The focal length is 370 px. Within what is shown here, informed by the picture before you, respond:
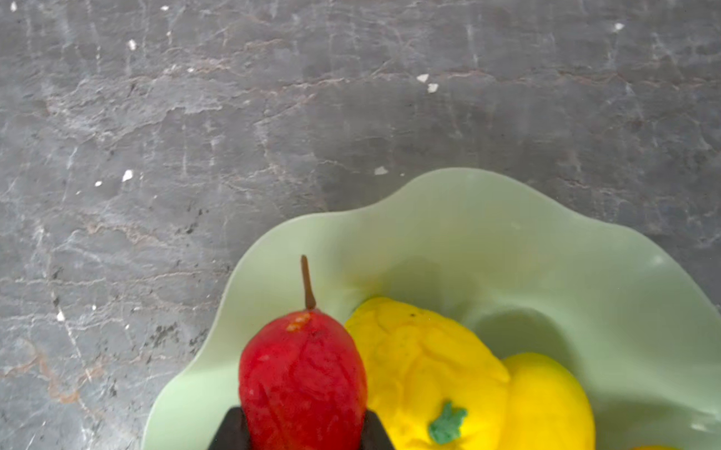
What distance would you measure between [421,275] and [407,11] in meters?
0.138

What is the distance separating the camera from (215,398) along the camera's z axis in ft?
0.435

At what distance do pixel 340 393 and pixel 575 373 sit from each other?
0.501 feet

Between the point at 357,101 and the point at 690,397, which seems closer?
the point at 690,397

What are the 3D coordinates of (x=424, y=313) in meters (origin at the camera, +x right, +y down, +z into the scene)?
(0.025, 0.033, 0.158)

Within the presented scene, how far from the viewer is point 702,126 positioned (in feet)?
0.757

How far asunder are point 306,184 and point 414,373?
0.104 m

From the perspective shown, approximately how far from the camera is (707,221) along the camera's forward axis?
22.9 centimetres

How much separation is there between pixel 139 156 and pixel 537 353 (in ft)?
0.732

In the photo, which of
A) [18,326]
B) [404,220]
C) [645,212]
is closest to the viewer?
[404,220]

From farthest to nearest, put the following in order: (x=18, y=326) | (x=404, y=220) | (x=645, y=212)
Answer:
(x=645, y=212) → (x=18, y=326) → (x=404, y=220)

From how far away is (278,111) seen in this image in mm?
200

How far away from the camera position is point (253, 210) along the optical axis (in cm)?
19.6

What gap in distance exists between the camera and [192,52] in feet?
0.640

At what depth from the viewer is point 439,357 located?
0.475 ft

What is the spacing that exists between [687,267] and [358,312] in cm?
18.3

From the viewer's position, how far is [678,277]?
0.510 feet

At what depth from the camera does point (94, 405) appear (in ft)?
0.594

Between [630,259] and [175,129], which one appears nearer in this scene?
[630,259]

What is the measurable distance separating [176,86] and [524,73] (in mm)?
194

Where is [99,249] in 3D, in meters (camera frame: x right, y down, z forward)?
(-0.141, 0.012, 0.184)

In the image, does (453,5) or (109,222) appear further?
(453,5)

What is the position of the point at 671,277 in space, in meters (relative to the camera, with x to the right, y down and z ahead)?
(0.113, 0.018, 0.157)
